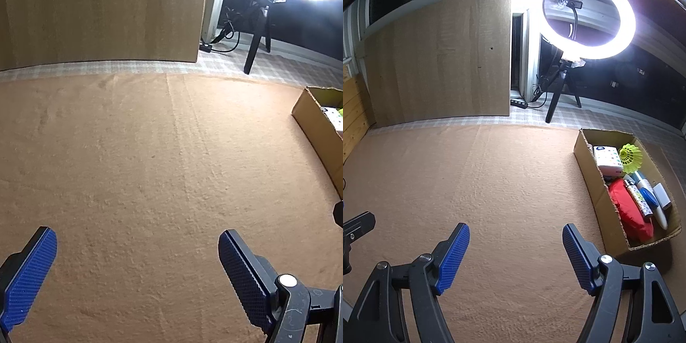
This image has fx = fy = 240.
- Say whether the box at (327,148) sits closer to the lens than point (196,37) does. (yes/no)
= Yes
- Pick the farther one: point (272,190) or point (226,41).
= point (226,41)
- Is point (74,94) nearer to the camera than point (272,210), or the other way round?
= point (272,210)
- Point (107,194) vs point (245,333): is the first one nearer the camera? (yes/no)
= No
